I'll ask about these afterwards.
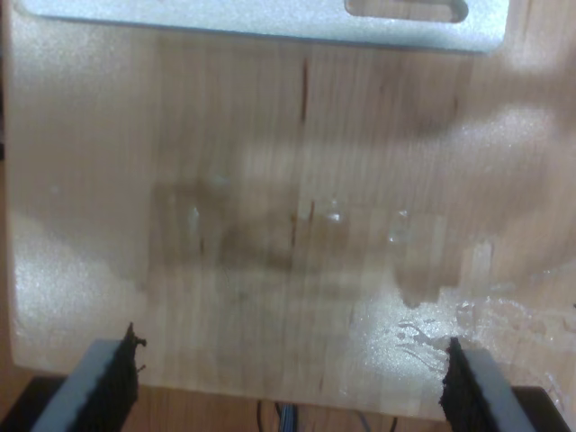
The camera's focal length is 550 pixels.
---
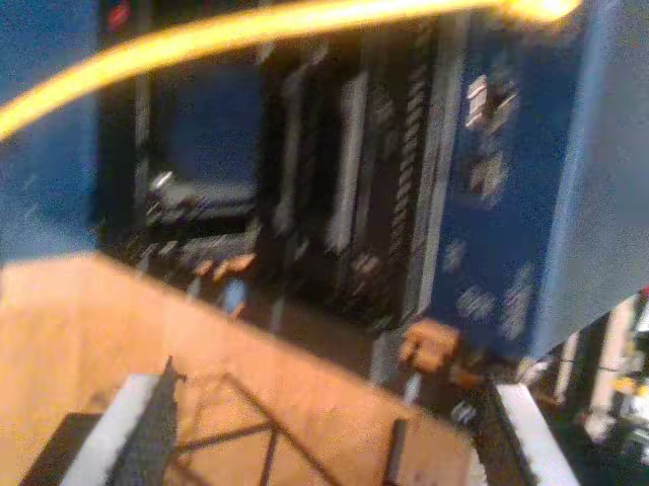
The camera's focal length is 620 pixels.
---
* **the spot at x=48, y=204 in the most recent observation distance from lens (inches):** 12.0
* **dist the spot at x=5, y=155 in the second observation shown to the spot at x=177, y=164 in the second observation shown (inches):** 3.4
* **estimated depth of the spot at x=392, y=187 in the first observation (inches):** 6.4
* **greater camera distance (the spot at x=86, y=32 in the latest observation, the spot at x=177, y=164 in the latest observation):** spot at x=177, y=164 in the latest observation
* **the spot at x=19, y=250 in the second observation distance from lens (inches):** 11.7
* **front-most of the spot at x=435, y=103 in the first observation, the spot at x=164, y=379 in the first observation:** spot at x=435, y=103 in the first observation
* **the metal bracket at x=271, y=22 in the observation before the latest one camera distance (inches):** 6.0
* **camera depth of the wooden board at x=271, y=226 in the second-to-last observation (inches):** 6.6
